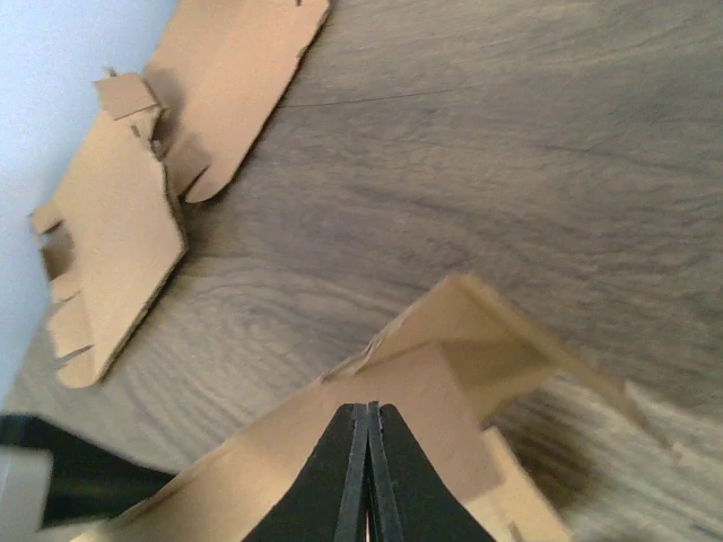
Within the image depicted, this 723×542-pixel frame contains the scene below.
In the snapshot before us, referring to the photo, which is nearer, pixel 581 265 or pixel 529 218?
pixel 581 265

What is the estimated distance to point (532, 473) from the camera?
18.7cm

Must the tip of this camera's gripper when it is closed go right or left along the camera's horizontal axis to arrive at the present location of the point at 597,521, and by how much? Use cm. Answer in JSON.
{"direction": "right", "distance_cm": 9.1}

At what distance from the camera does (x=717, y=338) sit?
6.45 inches

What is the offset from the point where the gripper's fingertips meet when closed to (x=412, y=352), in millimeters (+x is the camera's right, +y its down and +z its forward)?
(15, -9, 42)

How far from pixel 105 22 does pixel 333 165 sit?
20.93 inches

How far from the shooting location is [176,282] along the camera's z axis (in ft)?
1.339

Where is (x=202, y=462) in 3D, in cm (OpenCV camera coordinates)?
(-5.8, 7.2, 16.3)

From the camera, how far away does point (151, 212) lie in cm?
44.2

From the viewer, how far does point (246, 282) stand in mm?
345

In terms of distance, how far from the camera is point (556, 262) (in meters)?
0.208

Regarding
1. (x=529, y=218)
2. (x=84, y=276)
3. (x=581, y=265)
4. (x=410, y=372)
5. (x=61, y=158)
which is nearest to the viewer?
(x=410, y=372)

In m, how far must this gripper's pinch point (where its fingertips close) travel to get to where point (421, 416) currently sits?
0.043

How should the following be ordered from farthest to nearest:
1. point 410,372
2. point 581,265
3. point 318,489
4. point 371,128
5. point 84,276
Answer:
point 84,276 > point 371,128 > point 581,265 > point 410,372 > point 318,489

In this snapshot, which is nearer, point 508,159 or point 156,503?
point 156,503

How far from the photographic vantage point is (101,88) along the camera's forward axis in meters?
0.494

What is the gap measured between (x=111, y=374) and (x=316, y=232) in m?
0.276

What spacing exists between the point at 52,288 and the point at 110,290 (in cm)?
13.4

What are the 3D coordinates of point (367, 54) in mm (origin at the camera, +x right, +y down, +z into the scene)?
(6, -169, 342)

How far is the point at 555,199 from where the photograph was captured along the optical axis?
0.218m

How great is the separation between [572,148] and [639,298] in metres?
0.083

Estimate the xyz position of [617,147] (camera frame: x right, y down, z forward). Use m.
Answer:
(0.122, -0.059, 0.207)

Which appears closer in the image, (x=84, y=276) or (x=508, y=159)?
(x=508, y=159)

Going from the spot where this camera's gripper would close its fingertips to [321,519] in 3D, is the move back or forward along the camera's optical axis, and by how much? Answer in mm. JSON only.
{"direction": "back", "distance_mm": 42}

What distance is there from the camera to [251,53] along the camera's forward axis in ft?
1.439

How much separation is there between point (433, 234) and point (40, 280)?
24.82 inches

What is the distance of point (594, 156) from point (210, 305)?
295mm
